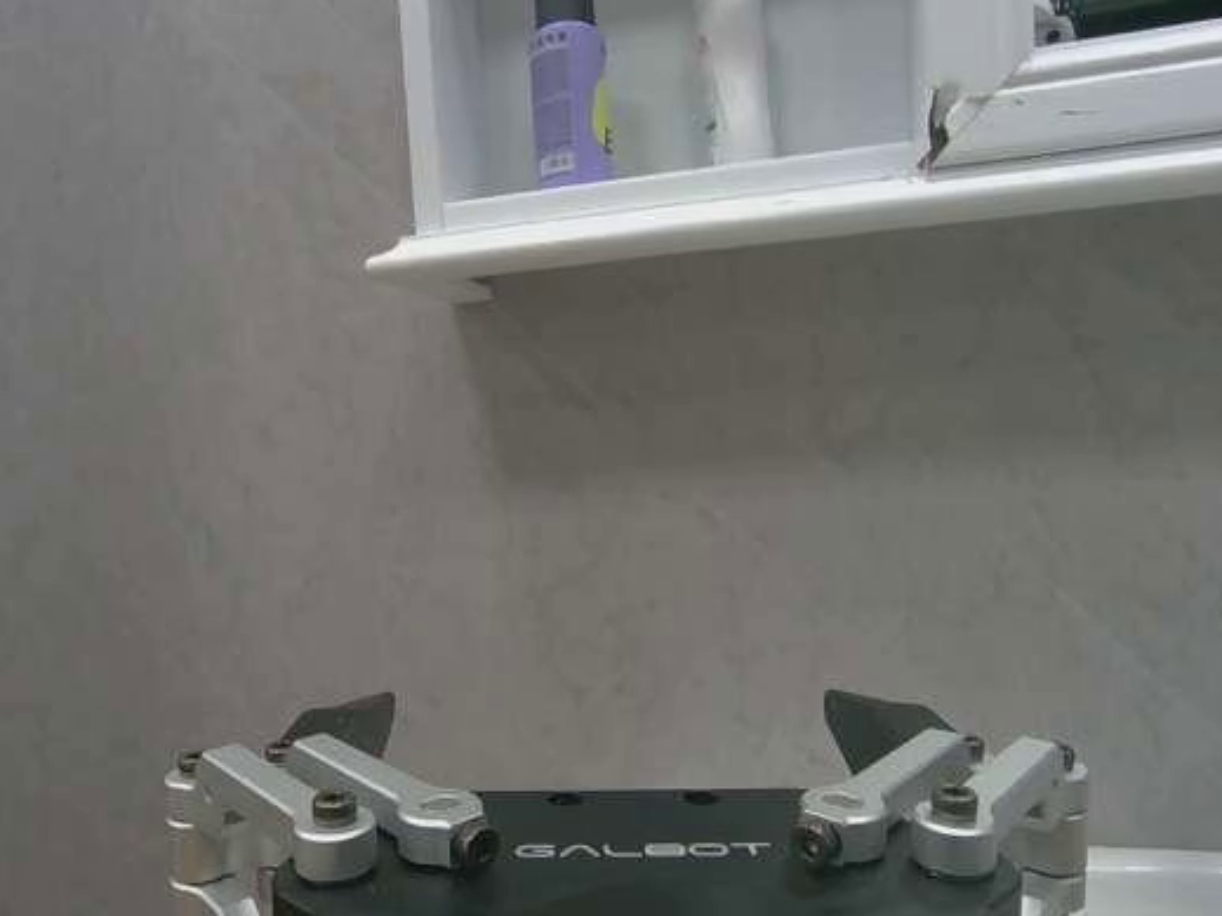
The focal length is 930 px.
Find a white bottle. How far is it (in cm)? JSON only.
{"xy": [731, 50], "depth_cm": 51.6}
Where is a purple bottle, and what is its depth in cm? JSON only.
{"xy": [570, 78], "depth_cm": 49.8}
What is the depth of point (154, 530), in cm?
68.8
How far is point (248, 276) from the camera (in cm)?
64.9
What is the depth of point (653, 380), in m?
0.59
